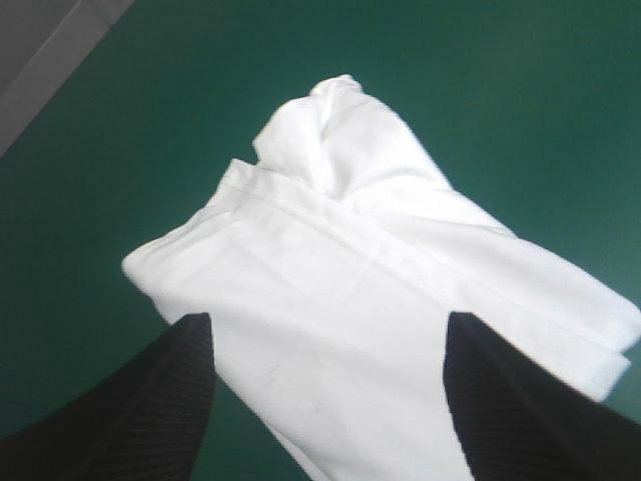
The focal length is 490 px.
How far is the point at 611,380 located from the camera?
244 mm

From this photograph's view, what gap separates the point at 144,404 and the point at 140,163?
37.8 cm

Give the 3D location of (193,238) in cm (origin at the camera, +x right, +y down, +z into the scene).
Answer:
(-9.2, 1.6, 36.3)

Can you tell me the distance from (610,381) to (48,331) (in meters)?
0.405

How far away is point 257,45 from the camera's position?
0.413m

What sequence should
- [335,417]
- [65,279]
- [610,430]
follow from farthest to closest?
[65,279]
[335,417]
[610,430]

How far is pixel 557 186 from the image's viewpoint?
0.279 m

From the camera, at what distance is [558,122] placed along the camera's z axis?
28.9cm

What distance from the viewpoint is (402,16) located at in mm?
358

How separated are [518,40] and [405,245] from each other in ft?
0.489

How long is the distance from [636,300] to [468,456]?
190 mm

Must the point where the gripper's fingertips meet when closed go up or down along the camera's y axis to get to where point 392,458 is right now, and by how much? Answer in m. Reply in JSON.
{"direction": "down", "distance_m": 0.094}

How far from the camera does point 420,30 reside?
13.73 inches

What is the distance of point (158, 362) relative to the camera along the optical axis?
9.3cm

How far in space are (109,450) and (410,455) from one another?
22.4 centimetres

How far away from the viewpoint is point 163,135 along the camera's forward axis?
42.8 centimetres

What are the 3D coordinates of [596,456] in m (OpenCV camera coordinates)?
(0.035, 0.031, 0.064)

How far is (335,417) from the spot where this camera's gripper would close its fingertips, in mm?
176

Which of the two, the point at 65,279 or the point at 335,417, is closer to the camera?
the point at 335,417

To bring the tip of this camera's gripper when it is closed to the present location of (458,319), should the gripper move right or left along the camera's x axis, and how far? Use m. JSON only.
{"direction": "right", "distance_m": 0.030}

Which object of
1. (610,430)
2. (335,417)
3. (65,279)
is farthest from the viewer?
(65,279)

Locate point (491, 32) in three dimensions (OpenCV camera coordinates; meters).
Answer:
(0.112, -0.120, 0.325)

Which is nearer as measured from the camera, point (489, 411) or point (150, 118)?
point (489, 411)

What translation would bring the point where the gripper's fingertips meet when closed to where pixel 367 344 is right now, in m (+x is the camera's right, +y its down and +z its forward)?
(0.026, 0.042, 0.167)

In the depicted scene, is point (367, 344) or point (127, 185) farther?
point (127, 185)

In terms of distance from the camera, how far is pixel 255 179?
1.193 ft

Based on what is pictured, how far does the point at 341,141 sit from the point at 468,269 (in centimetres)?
12.0
